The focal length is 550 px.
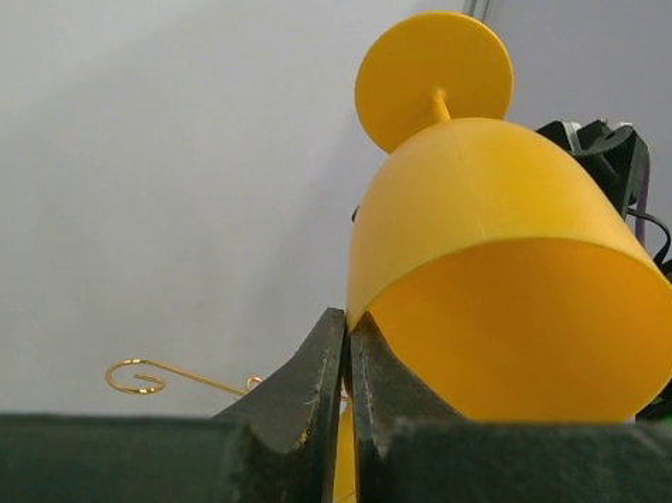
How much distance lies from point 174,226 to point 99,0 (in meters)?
0.211

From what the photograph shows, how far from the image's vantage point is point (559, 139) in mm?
344

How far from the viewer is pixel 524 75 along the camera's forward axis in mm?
762

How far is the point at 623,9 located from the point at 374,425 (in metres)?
0.768

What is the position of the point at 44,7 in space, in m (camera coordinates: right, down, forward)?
(-0.214, -0.179, 0.408)

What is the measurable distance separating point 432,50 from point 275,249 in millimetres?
454

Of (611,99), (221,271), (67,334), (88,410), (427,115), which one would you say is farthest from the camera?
(611,99)

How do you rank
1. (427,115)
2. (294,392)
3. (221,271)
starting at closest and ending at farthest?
(294,392)
(427,115)
(221,271)

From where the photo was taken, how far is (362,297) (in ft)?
0.425

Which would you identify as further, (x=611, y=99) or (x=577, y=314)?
(x=611, y=99)

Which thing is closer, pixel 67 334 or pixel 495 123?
pixel 495 123

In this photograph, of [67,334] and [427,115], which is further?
[67,334]

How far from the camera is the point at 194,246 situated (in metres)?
0.580

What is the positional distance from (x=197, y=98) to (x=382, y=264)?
445mm

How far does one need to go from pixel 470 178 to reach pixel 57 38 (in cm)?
40.3

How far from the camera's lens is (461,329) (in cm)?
17.6

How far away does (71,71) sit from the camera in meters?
0.435

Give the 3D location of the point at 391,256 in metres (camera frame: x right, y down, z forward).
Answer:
(0.013, 0.001, 0.128)

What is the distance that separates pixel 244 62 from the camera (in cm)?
55.0

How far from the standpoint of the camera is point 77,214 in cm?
47.6

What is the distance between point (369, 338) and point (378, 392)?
30mm

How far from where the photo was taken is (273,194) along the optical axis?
2.095ft

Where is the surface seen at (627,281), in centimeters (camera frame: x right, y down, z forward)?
(7.9, 0.8, 14.5)
